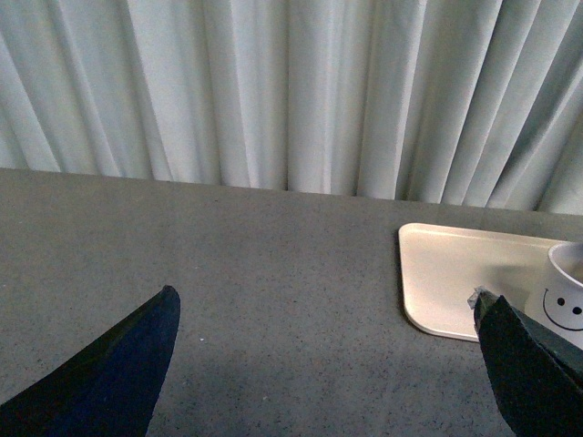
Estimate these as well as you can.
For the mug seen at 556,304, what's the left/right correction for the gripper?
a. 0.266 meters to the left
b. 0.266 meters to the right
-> b
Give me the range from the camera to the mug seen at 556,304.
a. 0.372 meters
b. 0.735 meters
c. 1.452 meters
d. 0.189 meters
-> a
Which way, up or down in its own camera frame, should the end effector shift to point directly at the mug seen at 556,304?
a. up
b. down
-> b
